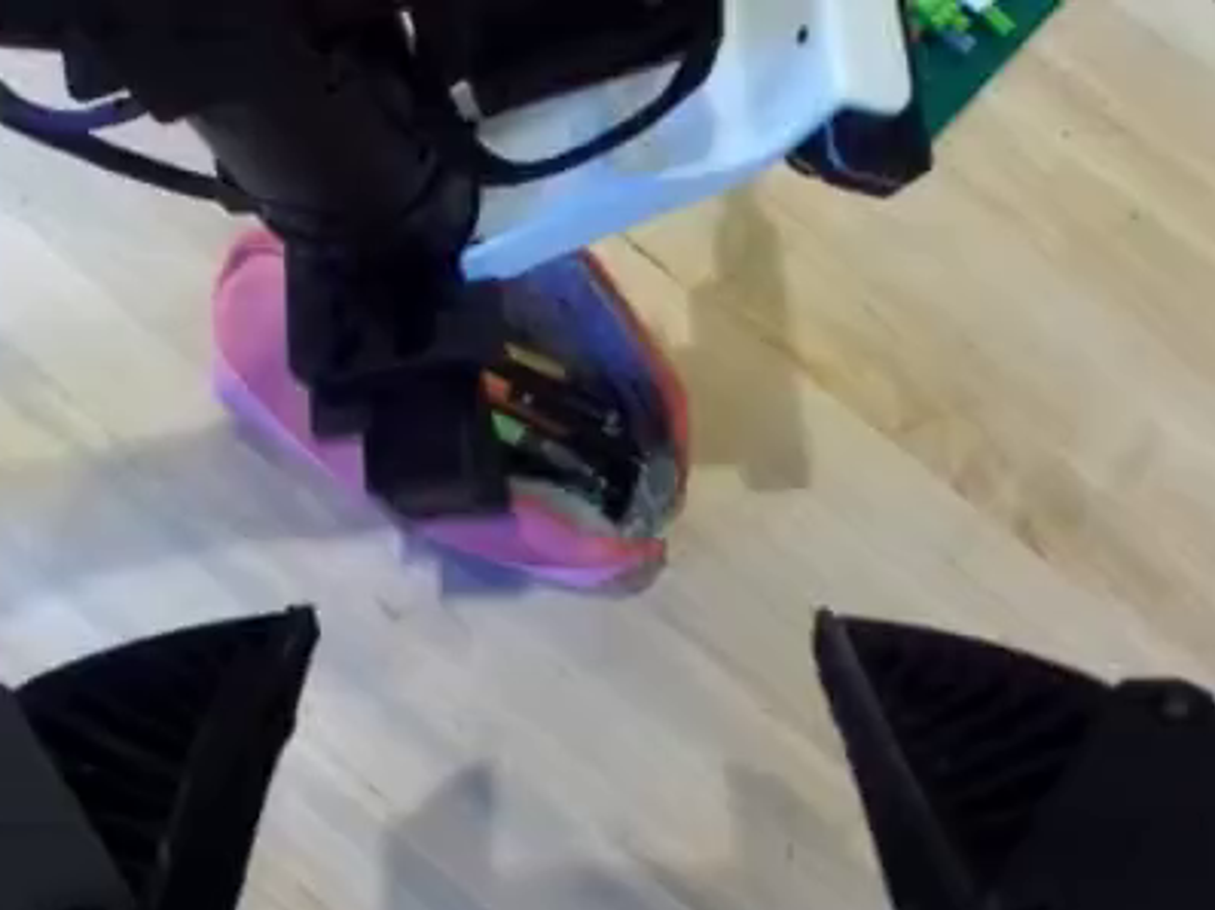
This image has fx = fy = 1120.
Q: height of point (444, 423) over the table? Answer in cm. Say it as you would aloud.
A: Sixteen centimetres
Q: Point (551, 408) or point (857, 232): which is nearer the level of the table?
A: Point (857, 232)
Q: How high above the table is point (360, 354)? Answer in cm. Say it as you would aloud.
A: Nineteen centimetres
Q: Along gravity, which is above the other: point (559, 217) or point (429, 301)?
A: Point (559, 217)
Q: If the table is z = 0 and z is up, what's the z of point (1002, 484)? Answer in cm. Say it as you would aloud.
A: Zero centimetres
